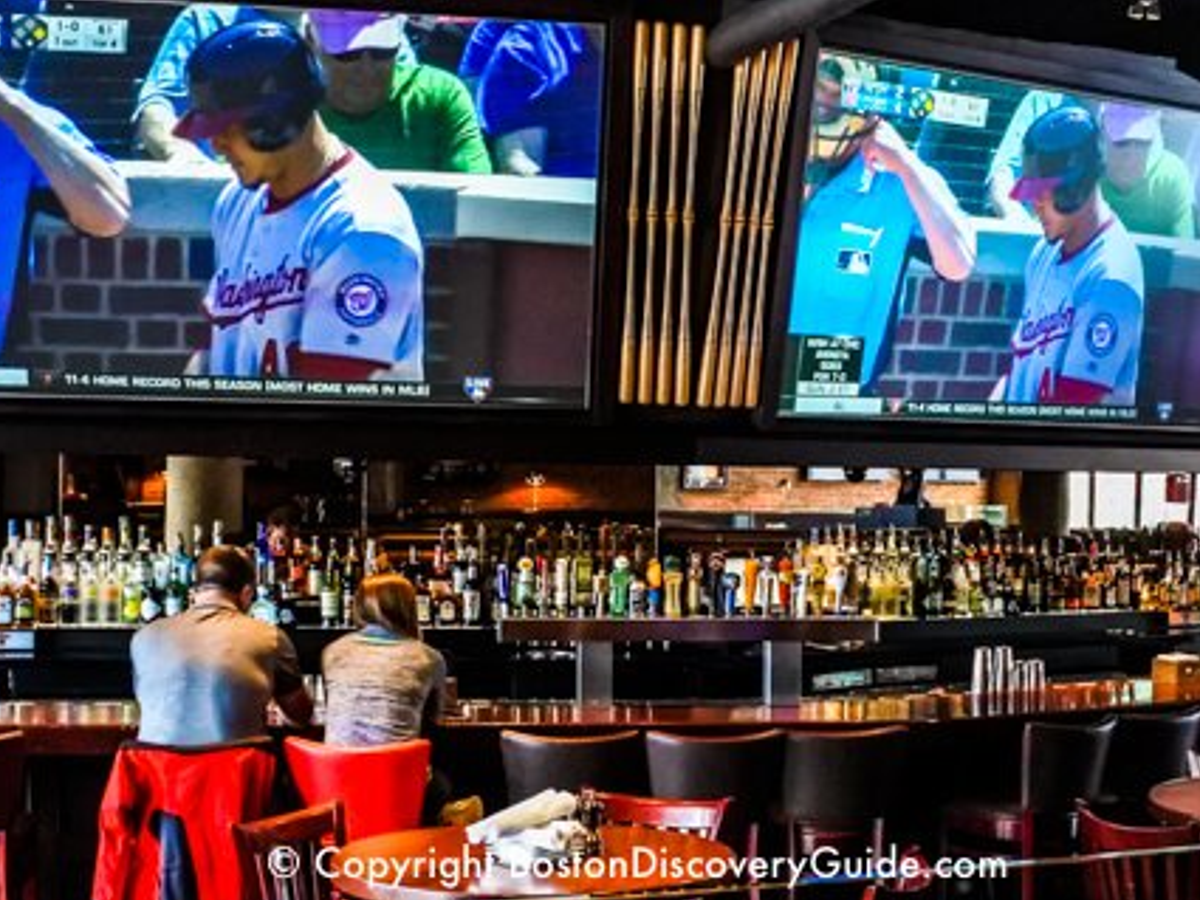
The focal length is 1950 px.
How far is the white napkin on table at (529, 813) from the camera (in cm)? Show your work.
Opposite edges: (465, 833), (578, 798)
True span ≈ 28.1 cm
Span in the image = √((578 − 465)² + (833 − 798)²) = 118 px
Depth = focal length × true span ÷ span in the image = 1950 × 28.1 ÷ 118 = 464.4 cm
